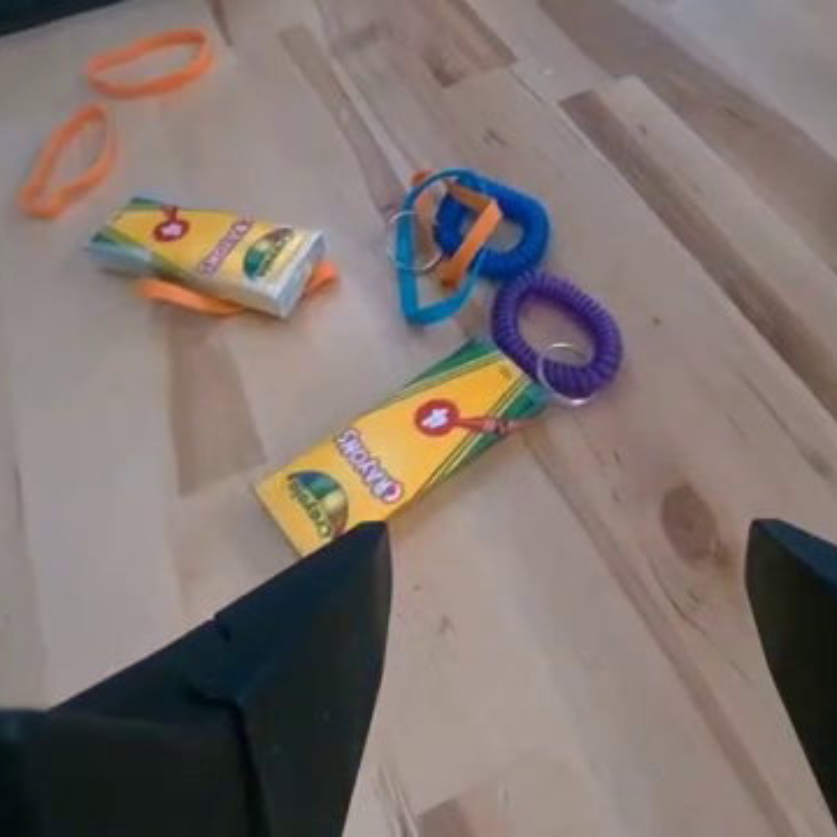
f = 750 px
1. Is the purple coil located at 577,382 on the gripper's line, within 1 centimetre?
No.
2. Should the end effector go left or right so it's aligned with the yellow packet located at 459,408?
Left.
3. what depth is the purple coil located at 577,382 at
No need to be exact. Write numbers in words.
Twenty-seven centimetres.
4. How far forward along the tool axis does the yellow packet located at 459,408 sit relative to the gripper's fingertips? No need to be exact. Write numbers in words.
Fifteen centimetres.
